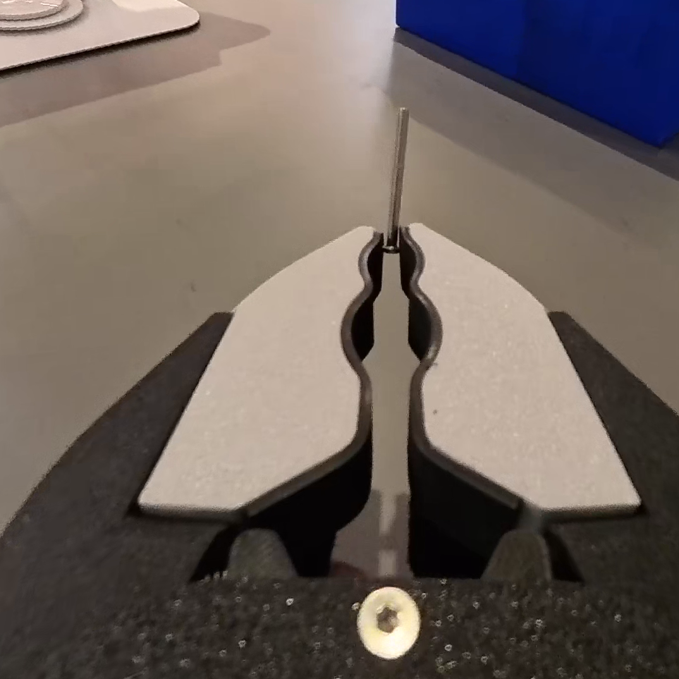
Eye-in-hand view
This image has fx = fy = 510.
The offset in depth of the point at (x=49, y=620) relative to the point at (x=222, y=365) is -1.0 inches.
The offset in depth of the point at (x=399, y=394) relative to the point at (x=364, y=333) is 4.1 inches.
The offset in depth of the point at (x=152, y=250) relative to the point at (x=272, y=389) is 6.7 inches.
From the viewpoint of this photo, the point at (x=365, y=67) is 15.1 inches away.
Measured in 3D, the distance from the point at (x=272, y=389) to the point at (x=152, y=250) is 7.6 inches.
